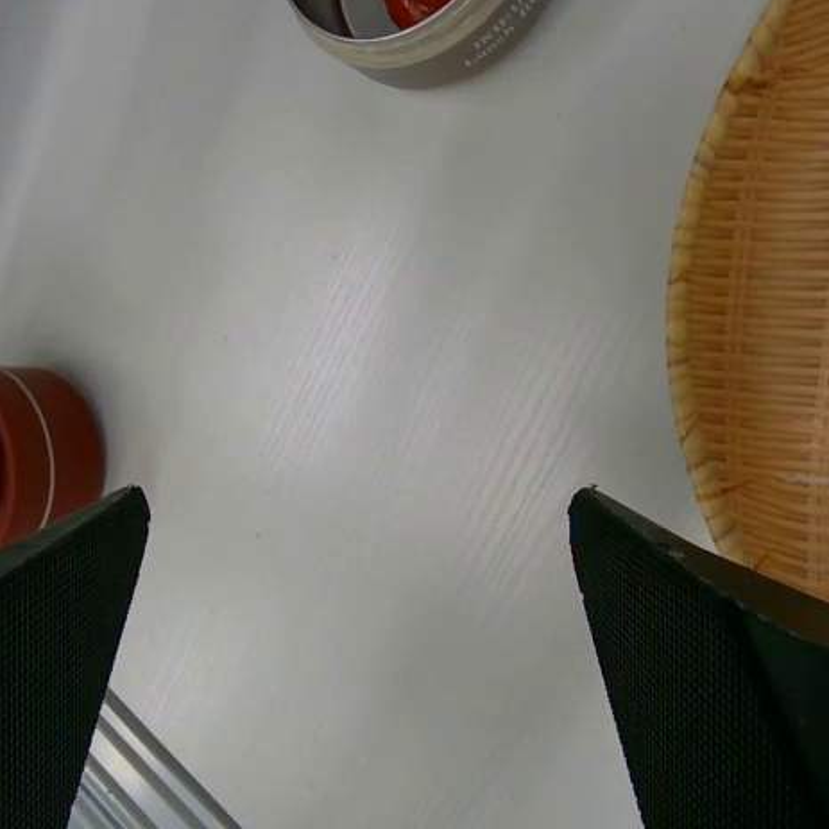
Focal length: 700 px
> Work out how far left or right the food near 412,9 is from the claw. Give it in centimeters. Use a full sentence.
To be in line with the food near 412,9, the fingertips should slide 2.2 cm to the right.
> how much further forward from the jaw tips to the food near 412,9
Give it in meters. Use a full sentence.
Counting only the direction the gripper points, the food near 412,9 is ahead of the jaw tips by 0.224 m.
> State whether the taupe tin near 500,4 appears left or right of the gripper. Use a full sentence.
Horizontally, the taupe tin near 500,4 is offset from the gripper to the right.
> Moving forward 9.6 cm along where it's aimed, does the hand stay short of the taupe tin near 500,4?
Yes
